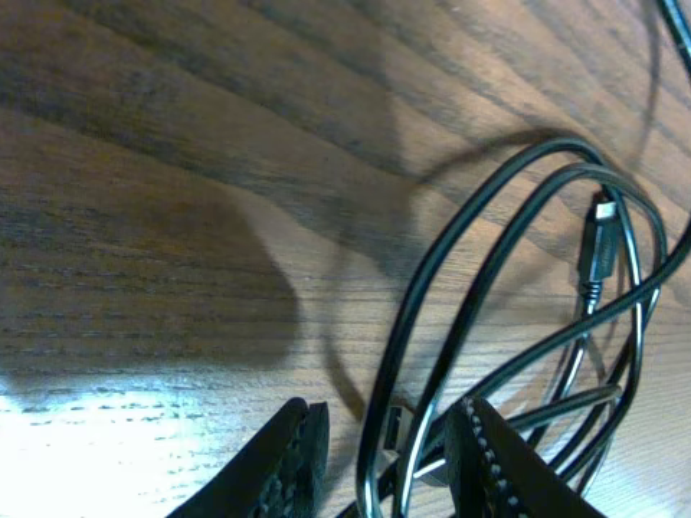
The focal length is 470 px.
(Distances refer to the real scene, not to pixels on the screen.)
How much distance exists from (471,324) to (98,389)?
0.292ft

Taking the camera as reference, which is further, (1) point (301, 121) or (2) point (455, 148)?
(2) point (455, 148)

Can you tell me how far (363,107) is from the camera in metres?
0.094

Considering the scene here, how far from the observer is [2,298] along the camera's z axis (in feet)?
0.249

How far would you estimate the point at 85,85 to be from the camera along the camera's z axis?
7.1cm

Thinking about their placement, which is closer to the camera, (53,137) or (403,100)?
(53,137)

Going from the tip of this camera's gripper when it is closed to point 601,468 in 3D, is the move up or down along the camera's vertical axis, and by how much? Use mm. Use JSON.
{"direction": "down", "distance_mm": 71}

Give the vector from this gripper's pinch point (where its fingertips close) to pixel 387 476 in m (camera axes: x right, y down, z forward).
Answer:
(0.004, 0.028, 0.037)

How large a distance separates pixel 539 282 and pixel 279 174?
0.096 meters

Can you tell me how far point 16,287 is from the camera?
3.00 inches

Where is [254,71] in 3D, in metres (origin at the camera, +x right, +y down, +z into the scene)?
(-0.015, -0.032, 0.081)

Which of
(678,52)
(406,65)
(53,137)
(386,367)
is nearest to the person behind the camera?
(53,137)

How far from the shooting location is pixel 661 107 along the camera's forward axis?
0.478ft

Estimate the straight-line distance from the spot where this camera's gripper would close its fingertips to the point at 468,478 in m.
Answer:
0.019

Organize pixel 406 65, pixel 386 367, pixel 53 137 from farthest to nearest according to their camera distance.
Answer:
pixel 386 367 → pixel 406 65 → pixel 53 137

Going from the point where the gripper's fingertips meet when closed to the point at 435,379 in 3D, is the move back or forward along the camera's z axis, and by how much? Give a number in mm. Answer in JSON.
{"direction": "forward", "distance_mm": 31}

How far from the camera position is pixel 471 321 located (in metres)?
0.128

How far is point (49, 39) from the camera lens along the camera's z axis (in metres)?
0.067

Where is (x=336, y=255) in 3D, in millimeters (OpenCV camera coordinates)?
(-2, -1, 103)

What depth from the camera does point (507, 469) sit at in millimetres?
63

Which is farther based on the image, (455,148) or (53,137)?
(455,148)

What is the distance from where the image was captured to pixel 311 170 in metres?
0.093

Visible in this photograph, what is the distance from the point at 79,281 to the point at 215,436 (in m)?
0.045

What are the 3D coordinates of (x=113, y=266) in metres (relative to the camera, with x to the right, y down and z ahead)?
(-0.039, 0.001, 0.082)

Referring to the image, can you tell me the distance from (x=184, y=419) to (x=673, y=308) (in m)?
0.220

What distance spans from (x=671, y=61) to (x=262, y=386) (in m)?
0.157
